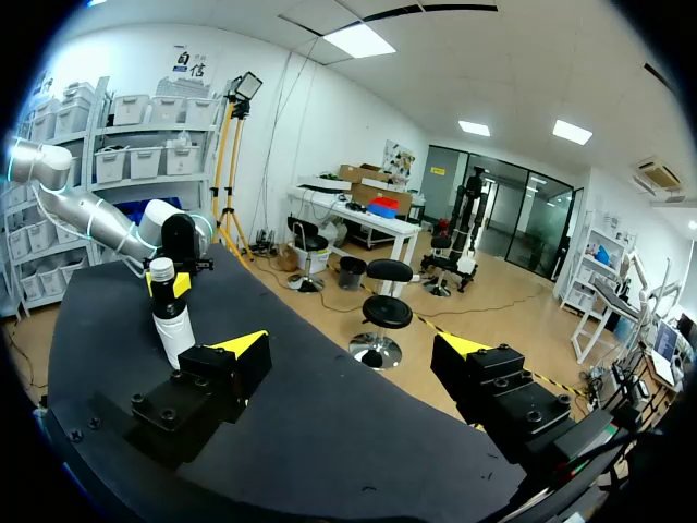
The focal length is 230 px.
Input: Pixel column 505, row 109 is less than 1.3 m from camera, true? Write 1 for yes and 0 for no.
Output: 0
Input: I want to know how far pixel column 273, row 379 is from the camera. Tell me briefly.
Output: 0.34 m.
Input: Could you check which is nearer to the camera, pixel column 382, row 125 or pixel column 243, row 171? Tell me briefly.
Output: Pixel column 243, row 171, I think.
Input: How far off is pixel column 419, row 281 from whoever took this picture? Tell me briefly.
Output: Pixel column 419, row 281 sits about 2.68 m away.
